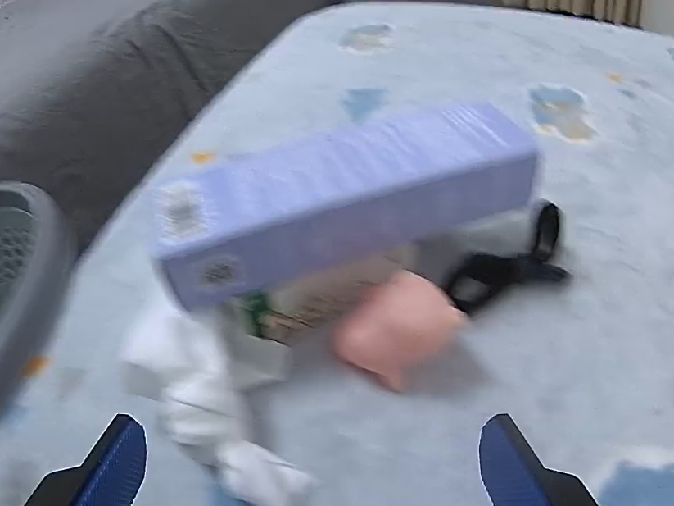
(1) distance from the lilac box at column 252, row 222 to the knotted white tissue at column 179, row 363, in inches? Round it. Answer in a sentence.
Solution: The real-world distance between the lilac box at column 252, row 222 and the knotted white tissue at column 179, row 363 is approximately 2 in.
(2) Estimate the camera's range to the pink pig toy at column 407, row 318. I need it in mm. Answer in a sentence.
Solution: The estimated depth of the pink pig toy at column 407, row 318 from the camera is 172 mm.
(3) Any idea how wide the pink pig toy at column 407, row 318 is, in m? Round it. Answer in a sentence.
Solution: To fit around the pink pig toy at column 407, row 318, the fingers should spread 0.03 m.
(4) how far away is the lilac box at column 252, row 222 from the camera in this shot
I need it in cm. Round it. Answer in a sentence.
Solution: The lilac box at column 252, row 222 is at a depth of 16 cm.
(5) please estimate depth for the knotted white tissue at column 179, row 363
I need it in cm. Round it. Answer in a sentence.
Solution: From the viewpoint of this photo, the knotted white tissue at column 179, row 363 is 17 cm away.
